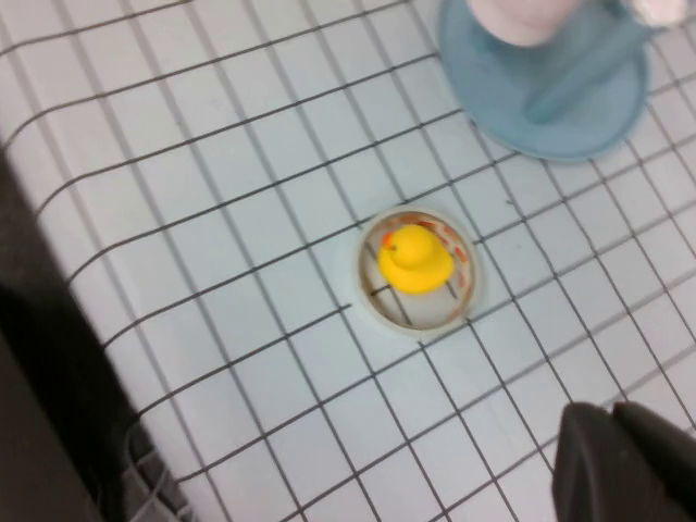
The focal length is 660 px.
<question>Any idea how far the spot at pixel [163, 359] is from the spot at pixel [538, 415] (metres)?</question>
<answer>Approximately 0.256 metres.</answer>
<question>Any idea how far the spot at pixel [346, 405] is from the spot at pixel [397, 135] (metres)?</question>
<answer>Approximately 0.199 metres.</answer>
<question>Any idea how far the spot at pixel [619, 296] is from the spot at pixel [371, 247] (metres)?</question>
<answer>Approximately 0.200 metres.</answer>
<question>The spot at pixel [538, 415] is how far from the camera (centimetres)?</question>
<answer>Approximately 45.8 centimetres.</answer>
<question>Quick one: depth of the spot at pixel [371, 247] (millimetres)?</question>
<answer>Approximately 448 millimetres.</answer>
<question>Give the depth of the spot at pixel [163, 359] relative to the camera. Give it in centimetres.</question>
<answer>Approximately 40.4 centimetres.</answer>
